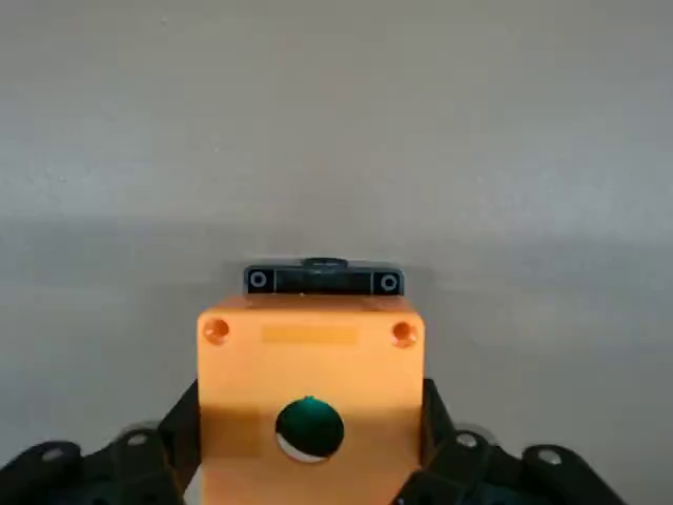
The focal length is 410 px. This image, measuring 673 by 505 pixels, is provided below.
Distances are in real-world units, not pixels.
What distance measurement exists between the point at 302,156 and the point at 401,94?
0.057 m

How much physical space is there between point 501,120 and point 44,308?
9.80 inches

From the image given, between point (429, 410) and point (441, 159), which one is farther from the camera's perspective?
point (441, 159)

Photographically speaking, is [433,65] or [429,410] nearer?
[429,410]

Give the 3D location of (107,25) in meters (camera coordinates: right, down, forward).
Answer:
(-0.112, -0.113, 0.196)

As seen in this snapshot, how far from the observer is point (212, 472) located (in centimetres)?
12.6

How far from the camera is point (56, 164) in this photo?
20.1 cm

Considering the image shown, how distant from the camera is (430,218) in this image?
0.204m

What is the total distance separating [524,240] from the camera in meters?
0.206

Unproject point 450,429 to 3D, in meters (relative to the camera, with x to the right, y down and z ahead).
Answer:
(0.030, 0.045, 0.108)

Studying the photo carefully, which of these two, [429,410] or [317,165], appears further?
[317,165]

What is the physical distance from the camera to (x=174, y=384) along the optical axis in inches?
8.26

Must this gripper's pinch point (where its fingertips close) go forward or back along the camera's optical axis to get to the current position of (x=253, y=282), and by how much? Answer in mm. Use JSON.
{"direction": "forward", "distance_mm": 21}

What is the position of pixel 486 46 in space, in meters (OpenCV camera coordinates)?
(0.072, -0.104, 0.198)

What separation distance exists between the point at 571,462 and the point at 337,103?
0.172m

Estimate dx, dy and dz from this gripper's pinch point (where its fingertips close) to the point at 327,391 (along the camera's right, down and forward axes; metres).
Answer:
(0.005, -0.010, -0.032)

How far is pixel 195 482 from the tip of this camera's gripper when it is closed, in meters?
0.086

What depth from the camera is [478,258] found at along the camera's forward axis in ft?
0.676

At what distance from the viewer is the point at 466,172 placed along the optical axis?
0.665ft

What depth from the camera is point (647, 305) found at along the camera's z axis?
0.209 metres

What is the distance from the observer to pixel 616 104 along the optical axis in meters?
0.201

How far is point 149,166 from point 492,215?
0.173 m

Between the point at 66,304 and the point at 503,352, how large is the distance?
8.86 inches

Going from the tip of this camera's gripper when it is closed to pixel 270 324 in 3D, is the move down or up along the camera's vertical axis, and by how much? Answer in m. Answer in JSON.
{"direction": "up", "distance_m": 0.031}

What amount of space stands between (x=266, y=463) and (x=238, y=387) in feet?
0.084
